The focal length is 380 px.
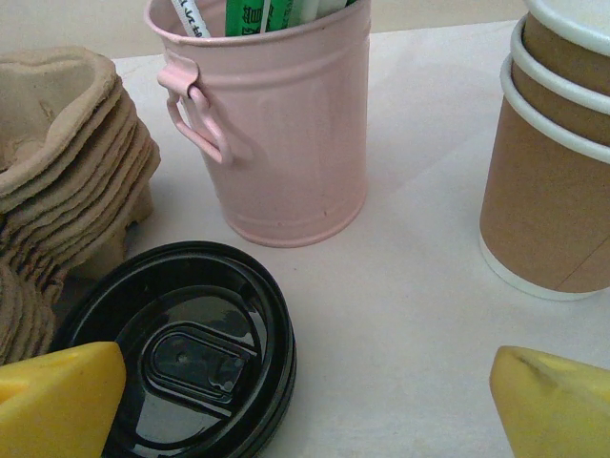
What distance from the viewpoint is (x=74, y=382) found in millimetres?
76

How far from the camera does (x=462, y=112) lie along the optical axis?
27.2cm

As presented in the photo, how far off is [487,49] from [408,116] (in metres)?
0.127

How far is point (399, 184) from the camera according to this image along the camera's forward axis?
230 mm

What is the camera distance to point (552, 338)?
0.160 m

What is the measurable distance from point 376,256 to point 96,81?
0.157m

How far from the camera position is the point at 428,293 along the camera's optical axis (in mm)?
181

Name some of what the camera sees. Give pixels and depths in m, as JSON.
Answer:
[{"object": "pink bucket", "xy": [280, 124], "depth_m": 0.150}]

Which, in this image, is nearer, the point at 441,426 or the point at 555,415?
the point at 555,415

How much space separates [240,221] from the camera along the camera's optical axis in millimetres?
205

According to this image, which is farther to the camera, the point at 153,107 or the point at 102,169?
the point at 153,107

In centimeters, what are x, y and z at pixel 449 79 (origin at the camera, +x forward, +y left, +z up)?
(30.1, -11.8, 12.1)

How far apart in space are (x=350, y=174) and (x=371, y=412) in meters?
0.110

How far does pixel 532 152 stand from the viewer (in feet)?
0.416

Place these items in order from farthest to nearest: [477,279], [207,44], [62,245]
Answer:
[477,279] → [62,245] → [207,44]

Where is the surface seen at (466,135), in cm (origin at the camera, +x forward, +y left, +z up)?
(25.4, -11.1, 6.4)

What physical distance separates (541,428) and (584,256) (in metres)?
0.095

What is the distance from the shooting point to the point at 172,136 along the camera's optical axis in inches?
11.49
